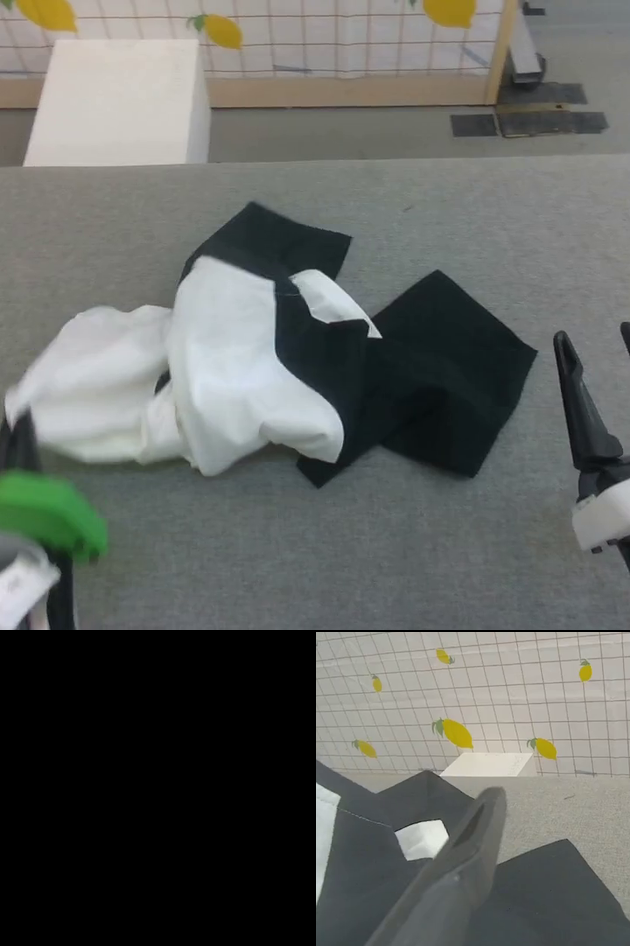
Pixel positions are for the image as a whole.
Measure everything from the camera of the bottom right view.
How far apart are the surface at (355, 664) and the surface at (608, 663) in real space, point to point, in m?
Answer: 0.665 m
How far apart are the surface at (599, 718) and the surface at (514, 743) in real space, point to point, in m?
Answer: 0.239 m
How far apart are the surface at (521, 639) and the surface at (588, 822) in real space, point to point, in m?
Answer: 0.590 m
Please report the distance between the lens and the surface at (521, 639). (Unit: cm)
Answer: 79.7 cm
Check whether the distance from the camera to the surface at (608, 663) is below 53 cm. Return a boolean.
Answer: false
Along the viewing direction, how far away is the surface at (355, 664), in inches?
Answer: 41.3 in
